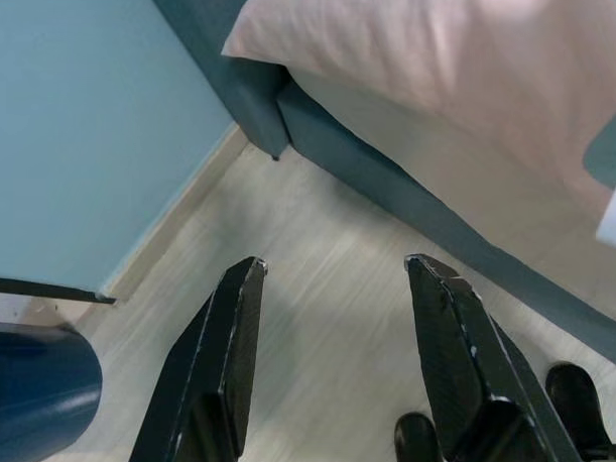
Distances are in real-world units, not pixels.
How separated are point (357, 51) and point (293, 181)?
0.502 meters

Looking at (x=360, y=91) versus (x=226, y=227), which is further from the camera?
(x=226, y=227)

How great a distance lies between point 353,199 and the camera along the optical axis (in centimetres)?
78.1

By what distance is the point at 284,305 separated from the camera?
75.1cm

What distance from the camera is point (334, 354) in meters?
0.711

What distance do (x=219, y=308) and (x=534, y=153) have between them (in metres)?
0.263

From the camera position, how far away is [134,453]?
0.062 metres

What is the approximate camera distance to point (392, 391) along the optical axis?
0.676 meters

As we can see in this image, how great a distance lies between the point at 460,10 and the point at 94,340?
81.8cm

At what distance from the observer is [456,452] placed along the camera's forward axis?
7.7cm

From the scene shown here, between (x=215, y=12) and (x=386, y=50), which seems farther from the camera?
(x=215, y=12)

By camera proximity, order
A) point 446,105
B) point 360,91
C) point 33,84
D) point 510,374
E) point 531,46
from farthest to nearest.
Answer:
point 33,84 → point 360,91 → point 446,105 → point 531,46 → point 510,374

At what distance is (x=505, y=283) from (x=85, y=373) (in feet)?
2.406

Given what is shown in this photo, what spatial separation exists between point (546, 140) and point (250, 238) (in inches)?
23.67

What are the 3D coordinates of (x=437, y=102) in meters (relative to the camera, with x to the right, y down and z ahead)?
(0.095, -0.095, 0.302)

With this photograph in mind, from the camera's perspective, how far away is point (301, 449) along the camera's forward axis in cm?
67.7

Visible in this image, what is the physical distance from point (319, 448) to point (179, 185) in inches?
19.95

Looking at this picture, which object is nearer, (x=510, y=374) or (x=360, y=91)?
(x=510, y=374)

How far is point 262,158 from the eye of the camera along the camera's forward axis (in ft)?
2.769

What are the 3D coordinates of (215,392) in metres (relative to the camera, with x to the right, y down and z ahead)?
(-0.015, 0.026, 0.068)

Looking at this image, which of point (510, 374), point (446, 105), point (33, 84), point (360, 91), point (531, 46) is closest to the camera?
point (510, 374)

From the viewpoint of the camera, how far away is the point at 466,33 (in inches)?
10.43

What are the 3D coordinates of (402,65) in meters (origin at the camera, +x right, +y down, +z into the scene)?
(0.070, -0.122, 0.302)
